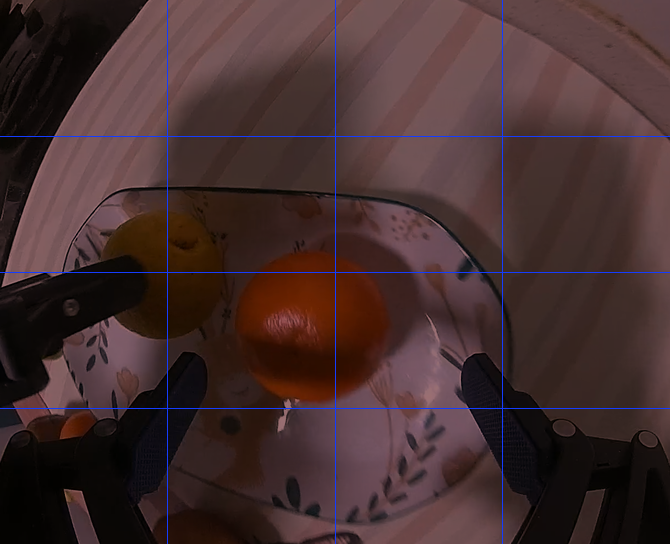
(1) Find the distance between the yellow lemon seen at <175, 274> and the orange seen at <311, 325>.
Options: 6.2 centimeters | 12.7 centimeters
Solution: 6.2 centimeters
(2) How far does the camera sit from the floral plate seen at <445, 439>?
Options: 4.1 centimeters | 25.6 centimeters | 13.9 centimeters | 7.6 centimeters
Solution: 13.9 centimeters
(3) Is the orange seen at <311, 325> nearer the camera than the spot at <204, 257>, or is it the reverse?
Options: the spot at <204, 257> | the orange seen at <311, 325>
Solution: the orange seen at <311, 325>
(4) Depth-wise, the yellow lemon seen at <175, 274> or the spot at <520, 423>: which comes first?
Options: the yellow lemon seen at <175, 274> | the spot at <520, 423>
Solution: the spot at <520, 423>
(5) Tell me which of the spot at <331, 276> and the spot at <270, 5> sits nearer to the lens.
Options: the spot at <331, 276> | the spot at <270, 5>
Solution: the spot at <331, 276>
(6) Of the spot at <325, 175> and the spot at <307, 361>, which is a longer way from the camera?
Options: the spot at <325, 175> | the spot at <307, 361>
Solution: the spot at <325, 175>
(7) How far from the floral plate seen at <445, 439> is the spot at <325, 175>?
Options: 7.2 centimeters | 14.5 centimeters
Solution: 14.5 centimeters
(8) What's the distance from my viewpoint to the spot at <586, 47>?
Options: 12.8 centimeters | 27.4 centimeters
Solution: 12.8 centimeters
